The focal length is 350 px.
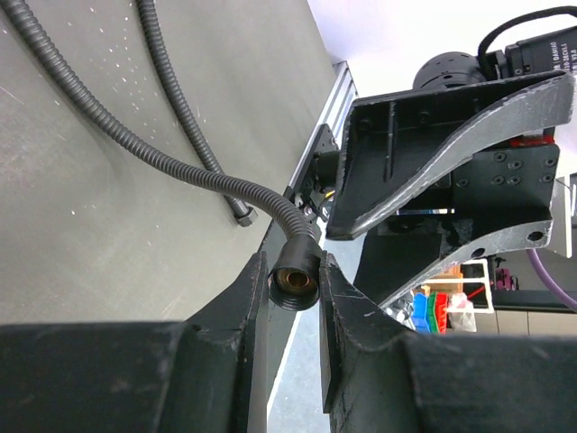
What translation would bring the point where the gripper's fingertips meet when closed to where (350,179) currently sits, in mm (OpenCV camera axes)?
(27, -37, 21)

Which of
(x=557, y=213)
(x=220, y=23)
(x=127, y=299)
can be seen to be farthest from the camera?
(x=557, y=213)

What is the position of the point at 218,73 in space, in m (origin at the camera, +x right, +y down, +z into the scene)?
(-0.085, -0.164, 0.401)

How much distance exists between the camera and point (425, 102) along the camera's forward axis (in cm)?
17.5

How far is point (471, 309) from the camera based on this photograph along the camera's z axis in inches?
127.05

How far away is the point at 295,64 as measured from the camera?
0.56 m

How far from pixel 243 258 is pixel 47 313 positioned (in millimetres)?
212

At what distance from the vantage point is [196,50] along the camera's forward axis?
0.37 metres

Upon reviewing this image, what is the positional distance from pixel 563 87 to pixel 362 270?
12.4cm

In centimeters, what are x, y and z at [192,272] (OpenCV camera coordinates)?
(-9.9, 5.5, 34.6)

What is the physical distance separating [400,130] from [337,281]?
112mm

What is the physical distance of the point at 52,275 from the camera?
23.8cm

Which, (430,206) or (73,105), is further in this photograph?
(73,105)

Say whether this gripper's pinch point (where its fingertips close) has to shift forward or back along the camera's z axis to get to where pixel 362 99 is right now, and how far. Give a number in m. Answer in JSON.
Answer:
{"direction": "forward", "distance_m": 0.044}

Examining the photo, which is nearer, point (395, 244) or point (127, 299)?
point (395, 244)

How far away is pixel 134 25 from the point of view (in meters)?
0.31

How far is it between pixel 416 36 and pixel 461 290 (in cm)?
317.6

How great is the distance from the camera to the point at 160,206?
0.32m

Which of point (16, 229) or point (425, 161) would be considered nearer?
point (425, 161)

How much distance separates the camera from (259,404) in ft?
0.37

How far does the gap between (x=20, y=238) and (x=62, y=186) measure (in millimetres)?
44

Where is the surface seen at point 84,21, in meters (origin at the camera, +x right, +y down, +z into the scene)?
(-0.162, -0.152, 0.269)

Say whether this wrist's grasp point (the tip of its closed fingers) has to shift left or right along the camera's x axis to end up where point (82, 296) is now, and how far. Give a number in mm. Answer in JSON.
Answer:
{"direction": "left", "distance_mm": 154}

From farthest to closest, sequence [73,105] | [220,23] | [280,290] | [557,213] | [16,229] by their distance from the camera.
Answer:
[557,213] → [220,23] → [73,105] → [16,229] → [280,290]

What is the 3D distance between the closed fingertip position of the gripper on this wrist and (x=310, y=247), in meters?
0.01

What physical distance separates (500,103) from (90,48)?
288mm

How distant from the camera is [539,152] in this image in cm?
17.8
